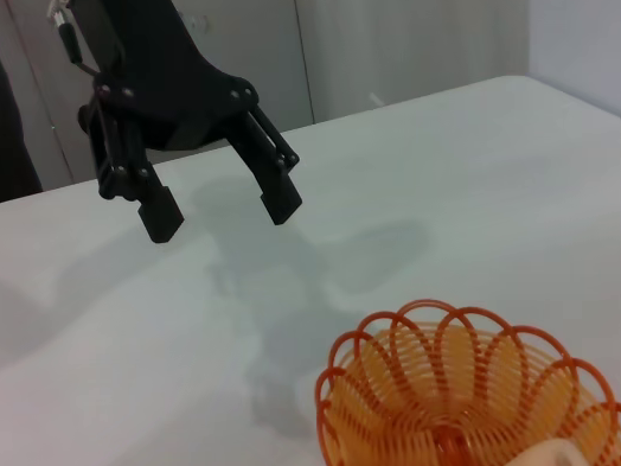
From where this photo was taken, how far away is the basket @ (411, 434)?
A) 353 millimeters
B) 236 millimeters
A
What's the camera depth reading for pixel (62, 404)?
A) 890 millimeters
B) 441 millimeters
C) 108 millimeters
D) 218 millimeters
B
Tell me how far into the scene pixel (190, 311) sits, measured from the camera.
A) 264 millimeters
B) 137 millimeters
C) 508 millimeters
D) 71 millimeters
C
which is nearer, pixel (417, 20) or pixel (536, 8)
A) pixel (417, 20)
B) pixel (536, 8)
B
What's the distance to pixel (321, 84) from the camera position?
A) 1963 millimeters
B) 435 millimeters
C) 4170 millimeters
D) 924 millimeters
A
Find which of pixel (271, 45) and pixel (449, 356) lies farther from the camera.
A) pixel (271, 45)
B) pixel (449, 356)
A
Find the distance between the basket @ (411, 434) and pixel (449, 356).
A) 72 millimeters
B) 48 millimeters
B
